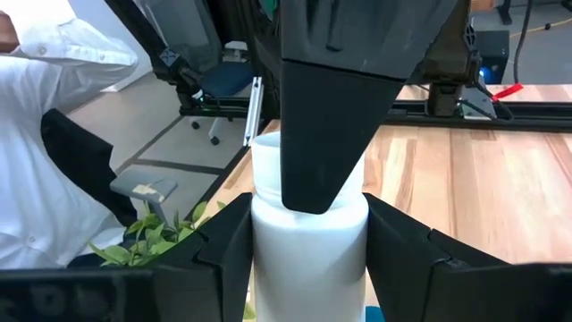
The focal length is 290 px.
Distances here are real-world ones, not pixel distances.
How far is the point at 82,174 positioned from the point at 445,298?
1125 mm

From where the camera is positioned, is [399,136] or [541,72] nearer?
[399,136]

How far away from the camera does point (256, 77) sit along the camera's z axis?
62.9cm

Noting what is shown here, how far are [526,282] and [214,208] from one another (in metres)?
0.468

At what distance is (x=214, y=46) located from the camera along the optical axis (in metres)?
2.352

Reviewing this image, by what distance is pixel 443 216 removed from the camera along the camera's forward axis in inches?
15.43

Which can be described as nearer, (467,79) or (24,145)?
(467,79)

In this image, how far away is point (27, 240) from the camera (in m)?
0.676

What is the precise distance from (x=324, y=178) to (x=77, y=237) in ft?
3.152

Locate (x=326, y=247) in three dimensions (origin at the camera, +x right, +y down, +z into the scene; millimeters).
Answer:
(12, 24, 79)

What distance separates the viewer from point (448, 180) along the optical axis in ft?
1.453

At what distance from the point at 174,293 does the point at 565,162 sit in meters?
0.581

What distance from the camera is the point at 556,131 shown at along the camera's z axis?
1.578 ft

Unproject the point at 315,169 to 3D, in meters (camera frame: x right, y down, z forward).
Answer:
(0.007, 0.003, 0.071)

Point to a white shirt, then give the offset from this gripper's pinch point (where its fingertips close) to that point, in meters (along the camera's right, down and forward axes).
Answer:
[22,152], offset (-0.618, -0.033, 0.558)

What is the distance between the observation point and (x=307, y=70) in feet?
0.212

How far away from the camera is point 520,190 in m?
0.402
